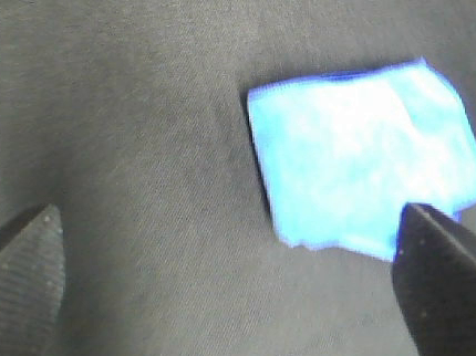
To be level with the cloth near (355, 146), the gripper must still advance 24.0 cm.
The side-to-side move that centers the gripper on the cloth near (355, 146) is 9.1 cm to the right.
